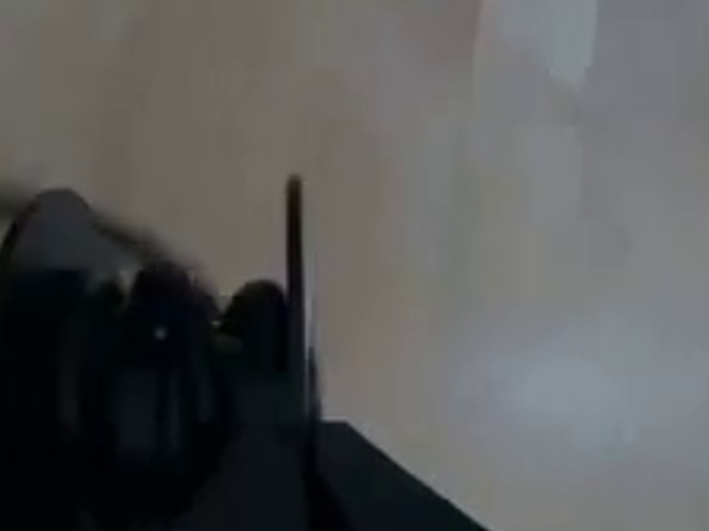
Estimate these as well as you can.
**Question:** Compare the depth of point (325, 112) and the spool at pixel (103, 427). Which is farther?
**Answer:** point (325, 112)

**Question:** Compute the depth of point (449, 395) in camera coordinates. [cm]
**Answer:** 22.9 cm

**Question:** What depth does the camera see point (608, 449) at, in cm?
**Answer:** 26.0 cm

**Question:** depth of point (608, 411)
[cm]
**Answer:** 26.5 cm

